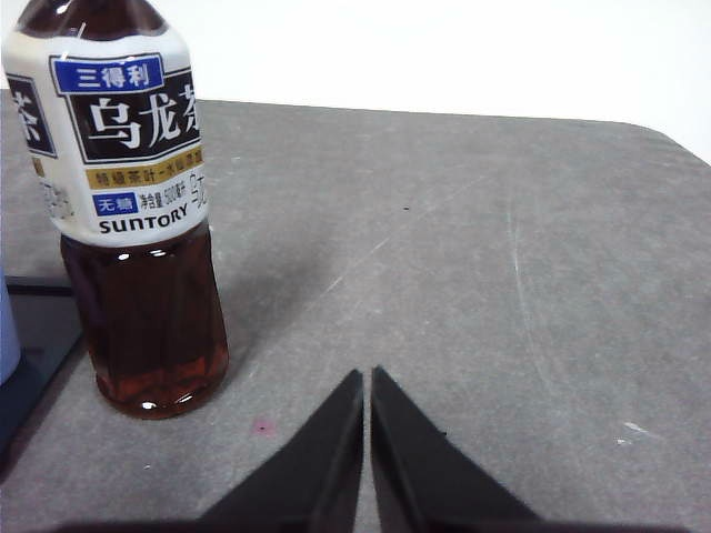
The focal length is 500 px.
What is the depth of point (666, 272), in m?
0.389
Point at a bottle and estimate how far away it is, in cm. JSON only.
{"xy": [97, 69], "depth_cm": 16.0}
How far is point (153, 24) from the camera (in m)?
0.174
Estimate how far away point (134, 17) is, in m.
0.168
